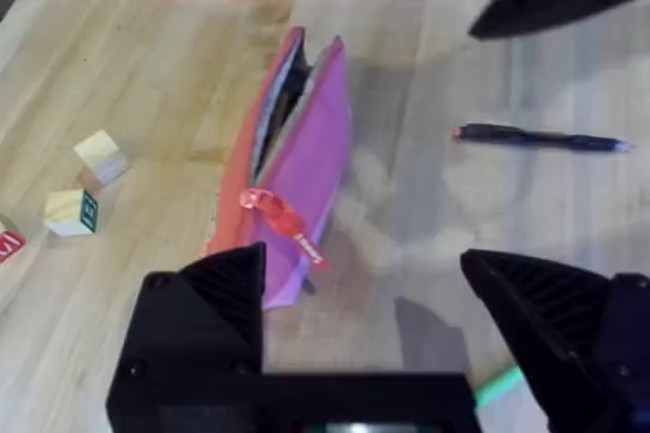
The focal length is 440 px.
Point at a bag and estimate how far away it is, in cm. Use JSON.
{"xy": [285, 166], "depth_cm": 29.4}
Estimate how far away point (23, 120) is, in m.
0.431
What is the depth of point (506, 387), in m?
0.299
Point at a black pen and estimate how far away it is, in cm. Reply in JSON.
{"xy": [480, 132], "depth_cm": 38.5}
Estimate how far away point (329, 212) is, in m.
0.366
